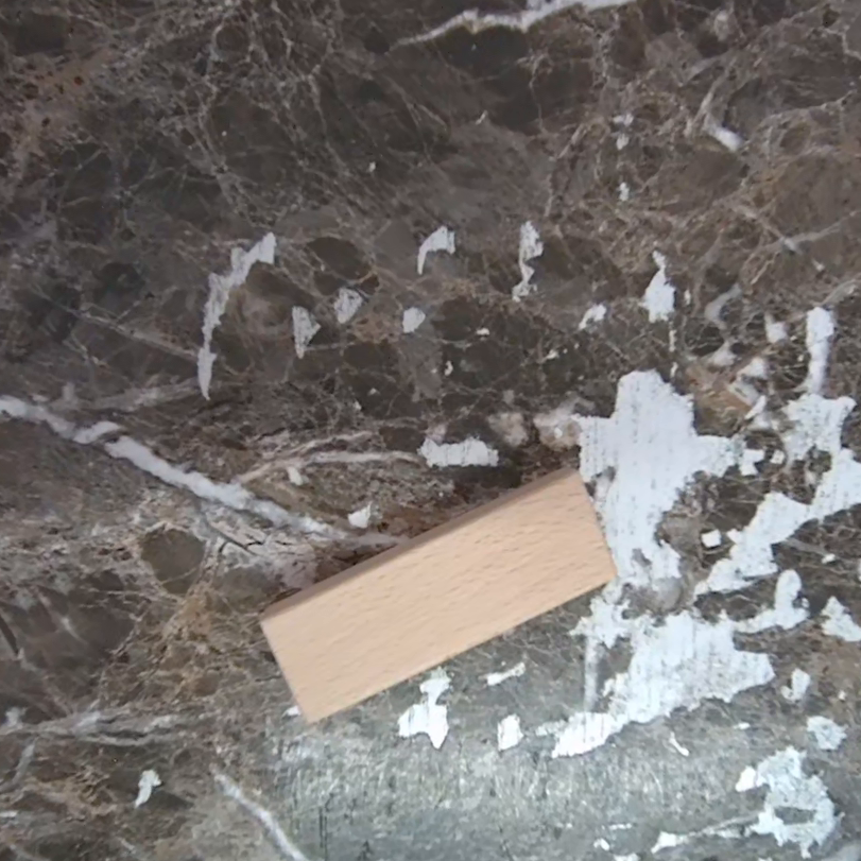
Tell me the width of the block @ (509, 561) in the real world. (Unit: m)
0.030 metres.
What is the maximum extent of the block @ (509, 561), in m?
0.089 metres.
In this picture, how far from the camera is the block @ (509, 561), in m?
0.184 metres.
